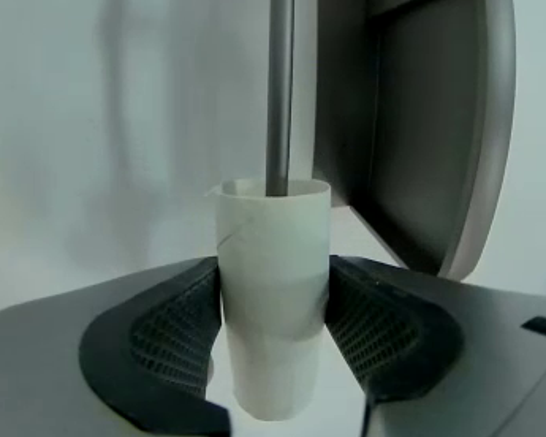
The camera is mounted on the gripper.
Prompt: What's farther from the viewpoint: the empty cardboard tube @ 274,311 or point 410,263?
Response: Point 410,263 is the more distant one.

Prompt: In this picture, how far from the camera is point 254,239 in cm?
Response: I'd say 7.6 centimeters.

Prompt: Is it the case that point 341,73 is closer to the camera than point 155,57? Answer yes or no.
Response: no

Prompt: Which is the far one, point 67,230 or point 198,102?
Response: Farther: point 67,230

Prompt: Find the distance between point 464,21 and the camera. Report lengths in cm.
Response: Looks like 6.0 centimeters.

Prompt: Determine the distance from the empty cardboard tube @ 274,311 to point 67,230. Report lengths in cm.
Response: 16.6 centimeters or so.

